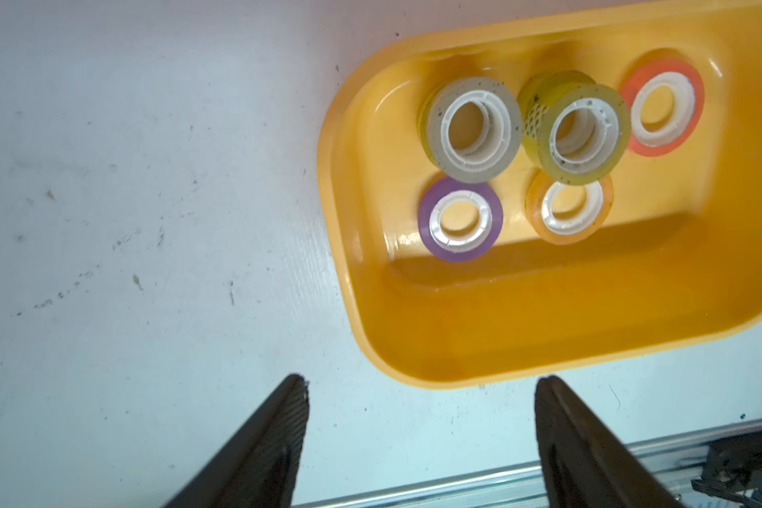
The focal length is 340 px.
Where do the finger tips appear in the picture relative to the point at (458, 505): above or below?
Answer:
Above.
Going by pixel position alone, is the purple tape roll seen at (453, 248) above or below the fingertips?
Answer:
Above.
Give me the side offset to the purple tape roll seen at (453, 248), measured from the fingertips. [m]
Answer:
0.023 m right.
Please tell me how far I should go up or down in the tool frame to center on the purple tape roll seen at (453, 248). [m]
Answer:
0.035 m down.
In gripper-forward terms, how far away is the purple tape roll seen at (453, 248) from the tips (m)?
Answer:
About 0.121 m.
